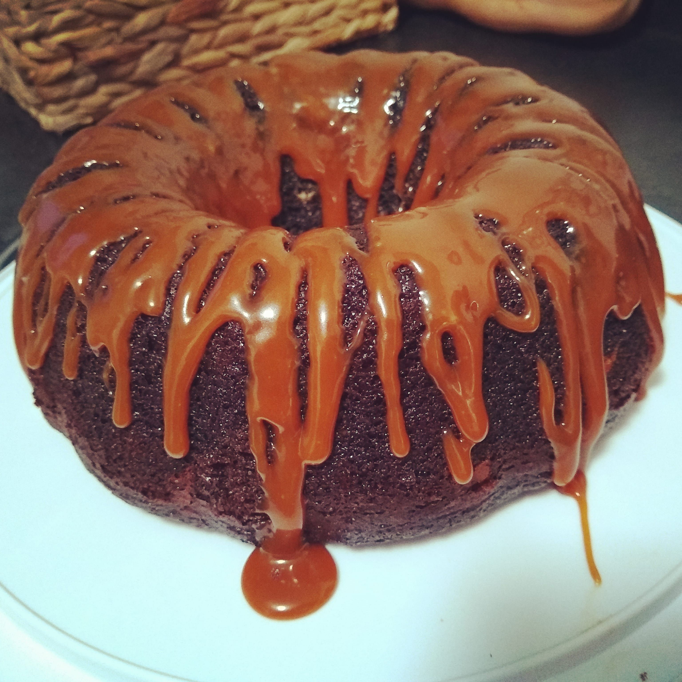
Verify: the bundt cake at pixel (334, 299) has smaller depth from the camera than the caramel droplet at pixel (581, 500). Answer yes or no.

yes

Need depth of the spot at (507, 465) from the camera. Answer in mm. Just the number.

380

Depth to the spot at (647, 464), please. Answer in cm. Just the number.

40.6

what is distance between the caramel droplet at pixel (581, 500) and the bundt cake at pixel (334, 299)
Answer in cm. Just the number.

13.2

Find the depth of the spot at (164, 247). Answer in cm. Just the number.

36.2

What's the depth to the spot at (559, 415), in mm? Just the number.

374

